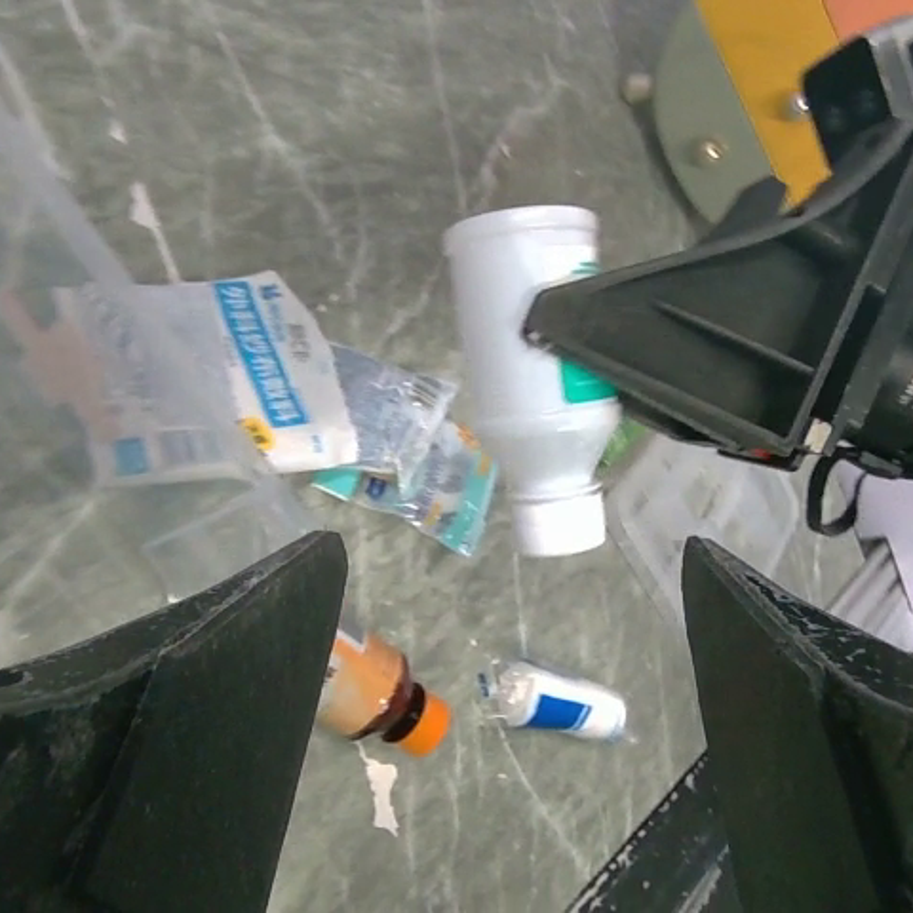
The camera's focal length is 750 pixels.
Suppose a cable pulls the orange cap at [430, 727] and the white bottle at [548, 417] toward the lens at the same speed. Does the white bottle at [548, 417] arrive first? -> Yes
Suppose the picture is drawn on a screen starting at its top row. Which shows up first, the white bottle at [548, 417] or the orange cap at [430, 727]? -> The white bottle
Of the white bottle at [548, 417] and the orange cap at [430, 727], is the white bottle at [548, 417] the one that isn't nearer the camera? -> No
